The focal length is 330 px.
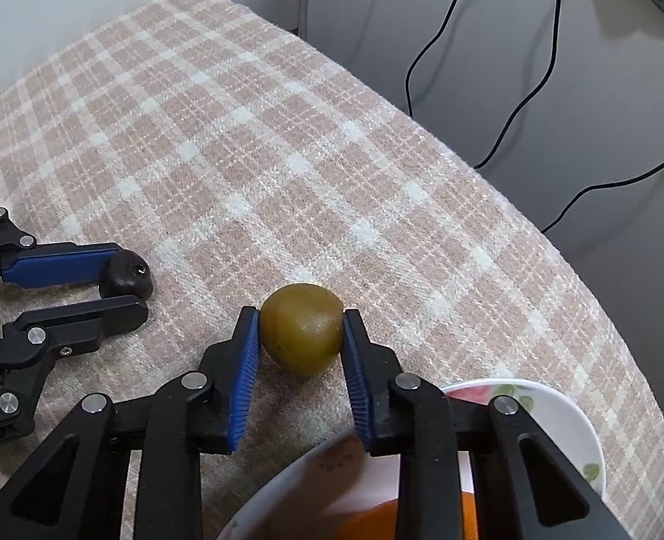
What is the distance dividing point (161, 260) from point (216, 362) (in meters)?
0.072

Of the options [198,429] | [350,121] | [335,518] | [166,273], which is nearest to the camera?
[198,429]

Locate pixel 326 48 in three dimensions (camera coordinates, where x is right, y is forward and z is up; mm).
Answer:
(-1, 408, 320)

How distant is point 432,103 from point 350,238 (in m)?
0.303

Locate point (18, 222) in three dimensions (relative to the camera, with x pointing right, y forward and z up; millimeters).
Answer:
(-180, 127, 22)

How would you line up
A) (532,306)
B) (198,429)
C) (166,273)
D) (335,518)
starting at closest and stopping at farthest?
(198,429)
(335,518)
(166,273)
(532,306)

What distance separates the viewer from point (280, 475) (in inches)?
3.38

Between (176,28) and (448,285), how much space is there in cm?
27.1

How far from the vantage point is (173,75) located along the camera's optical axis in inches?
6.88

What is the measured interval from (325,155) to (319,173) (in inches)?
0.46

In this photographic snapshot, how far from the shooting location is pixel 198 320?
132 mm

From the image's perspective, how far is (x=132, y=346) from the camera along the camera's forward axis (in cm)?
12.3

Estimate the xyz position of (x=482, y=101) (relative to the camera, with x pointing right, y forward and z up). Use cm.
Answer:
(17.2, 30.8, 17.9)

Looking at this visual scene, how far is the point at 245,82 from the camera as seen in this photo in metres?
0.178

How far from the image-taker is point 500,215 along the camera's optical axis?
17.1 cm

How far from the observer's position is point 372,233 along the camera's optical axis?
0.156 metres

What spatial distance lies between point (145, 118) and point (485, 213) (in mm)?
205

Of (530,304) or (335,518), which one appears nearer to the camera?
(335,518)

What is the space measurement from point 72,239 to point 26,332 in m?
0.075

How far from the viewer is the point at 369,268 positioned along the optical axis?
5.90 inches

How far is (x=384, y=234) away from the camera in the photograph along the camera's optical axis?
15.6cm

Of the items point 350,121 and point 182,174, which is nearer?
point 182,174
